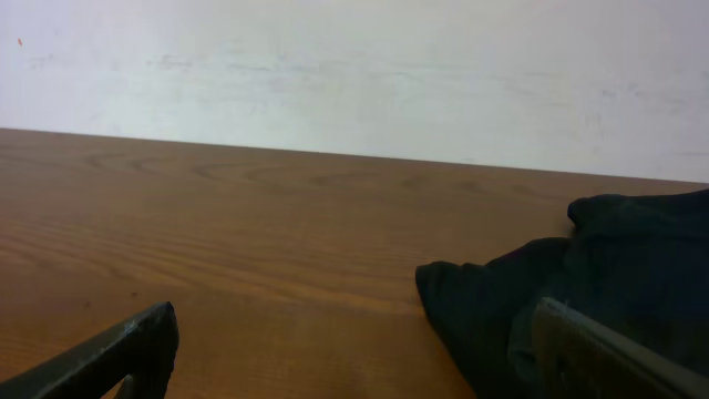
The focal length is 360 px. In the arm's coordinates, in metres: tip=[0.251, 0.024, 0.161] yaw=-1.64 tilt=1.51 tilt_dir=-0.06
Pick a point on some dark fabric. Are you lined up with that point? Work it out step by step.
Dark fabric: pixel (626, 272)
Going straight down, the gripper lands: below the image
Gap right in the image ≈ 0.228 m
Gap up in the image ≈ 0.170 m
Image right, in the arm's axes = (cos(yaw), sin(yaw)) = (cos(-1.64), sin(-1.64)) = (-0.069, -0.998)
Image up, in the arm's axes = (-sin(yaw), cos(yaw)) = (0.998, -0.069)
Move = gap right · image right + gap up · image up = 0.228 · (-0.069, -0.998) + 0.170 · (0.998, -0.069) = (0.154, -0.239) m
Goal = tip + move = (0.251, 0.024) + (0.154, -0.239) = (0.405, -0.215) m
Distance to move = √(0.154² + (-0.239)²) = 0.284 m
Lined up (within 0.02 m)? 0.284 ≥ 0.02, so no
